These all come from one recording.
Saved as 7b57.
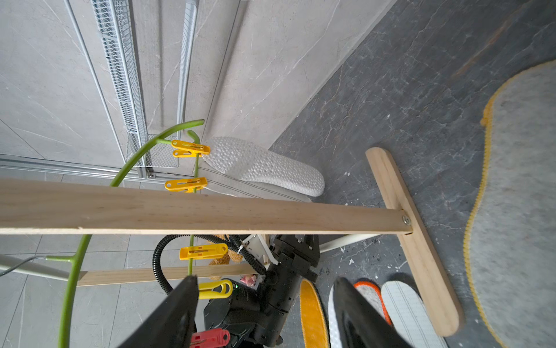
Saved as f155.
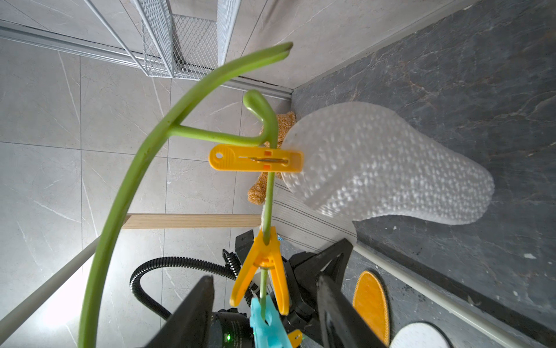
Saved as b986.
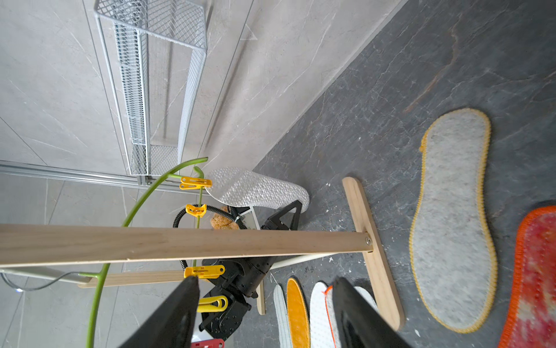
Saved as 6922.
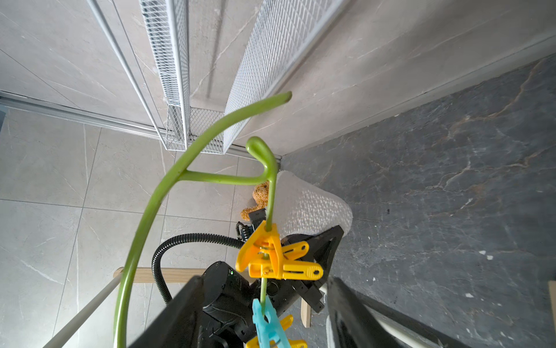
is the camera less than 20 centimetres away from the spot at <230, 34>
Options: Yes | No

No

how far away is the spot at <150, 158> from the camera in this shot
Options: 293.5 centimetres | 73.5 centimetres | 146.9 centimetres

73.5 centimetres

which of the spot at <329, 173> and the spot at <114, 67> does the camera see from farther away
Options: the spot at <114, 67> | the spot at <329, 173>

the spot at <329, 173>

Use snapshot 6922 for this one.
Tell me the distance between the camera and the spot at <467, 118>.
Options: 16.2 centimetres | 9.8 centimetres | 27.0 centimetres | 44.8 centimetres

27.0 centimetres

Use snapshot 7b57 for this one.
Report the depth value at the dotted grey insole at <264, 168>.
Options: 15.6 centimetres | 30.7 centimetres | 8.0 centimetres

30.7 centimetres

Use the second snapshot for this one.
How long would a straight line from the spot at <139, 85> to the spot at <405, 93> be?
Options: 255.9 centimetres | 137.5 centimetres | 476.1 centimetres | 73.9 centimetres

73.9 centimetres

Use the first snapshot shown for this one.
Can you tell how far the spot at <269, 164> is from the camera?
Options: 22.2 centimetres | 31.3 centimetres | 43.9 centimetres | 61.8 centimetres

31.3 centimetres

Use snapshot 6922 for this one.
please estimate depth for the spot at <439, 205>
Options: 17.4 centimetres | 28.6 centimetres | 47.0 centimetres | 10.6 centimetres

28.6 centimetres

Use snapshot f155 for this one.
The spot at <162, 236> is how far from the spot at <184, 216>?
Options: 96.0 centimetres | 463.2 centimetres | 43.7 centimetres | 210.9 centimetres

43.7 centimetres

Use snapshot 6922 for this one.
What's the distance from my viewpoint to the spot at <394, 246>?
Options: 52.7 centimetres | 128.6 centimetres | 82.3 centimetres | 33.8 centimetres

33.8 centimetres

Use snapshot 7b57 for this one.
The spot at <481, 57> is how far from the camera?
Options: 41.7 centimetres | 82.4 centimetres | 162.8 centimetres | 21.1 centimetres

21.1 centimetres

